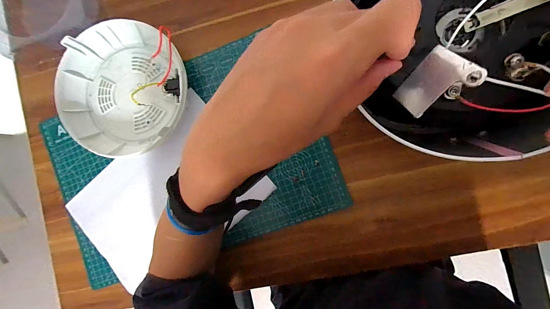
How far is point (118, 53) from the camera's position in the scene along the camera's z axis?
0.378 m

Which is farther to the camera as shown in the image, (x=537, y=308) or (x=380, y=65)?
(x=537, y=308)

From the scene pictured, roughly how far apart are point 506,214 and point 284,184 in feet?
1.029

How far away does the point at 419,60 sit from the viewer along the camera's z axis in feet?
0.613

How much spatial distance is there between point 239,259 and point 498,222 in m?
0.375

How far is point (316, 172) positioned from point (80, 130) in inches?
14.68

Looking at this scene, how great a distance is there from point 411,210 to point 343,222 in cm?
10.0

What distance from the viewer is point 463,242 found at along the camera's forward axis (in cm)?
33.0

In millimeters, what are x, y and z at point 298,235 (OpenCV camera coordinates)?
(37, 125, 356)

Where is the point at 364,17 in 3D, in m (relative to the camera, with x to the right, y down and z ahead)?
(0.043, -0.065, 0.111)

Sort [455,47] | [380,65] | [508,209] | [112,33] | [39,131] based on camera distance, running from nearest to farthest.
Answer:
[380,65]
[455,47]
[508,209]
[112,33]
[39,131]

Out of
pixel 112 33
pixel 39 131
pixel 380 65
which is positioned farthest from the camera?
pixel 39 131

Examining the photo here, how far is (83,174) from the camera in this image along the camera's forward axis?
394 mm

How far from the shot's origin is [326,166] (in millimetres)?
349

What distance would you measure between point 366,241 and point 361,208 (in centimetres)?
4.9

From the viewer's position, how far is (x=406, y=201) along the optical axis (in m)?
0.338

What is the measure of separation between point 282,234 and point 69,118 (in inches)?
14.89

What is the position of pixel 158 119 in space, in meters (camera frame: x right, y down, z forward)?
(-0.183, -0.055, 0.364)

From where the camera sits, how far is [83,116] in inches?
14.55

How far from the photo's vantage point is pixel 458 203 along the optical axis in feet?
1.086

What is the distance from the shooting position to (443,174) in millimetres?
330

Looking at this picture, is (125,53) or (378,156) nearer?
(378,156)

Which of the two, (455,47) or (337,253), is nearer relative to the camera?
(455,47)
